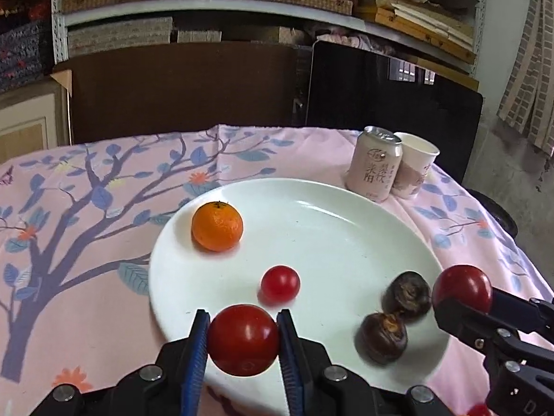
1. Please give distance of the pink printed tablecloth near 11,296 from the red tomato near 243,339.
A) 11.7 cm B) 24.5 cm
B
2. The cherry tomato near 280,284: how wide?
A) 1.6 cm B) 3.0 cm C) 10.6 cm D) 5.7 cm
B
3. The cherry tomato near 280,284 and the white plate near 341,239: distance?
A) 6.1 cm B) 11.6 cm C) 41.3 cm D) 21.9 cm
B
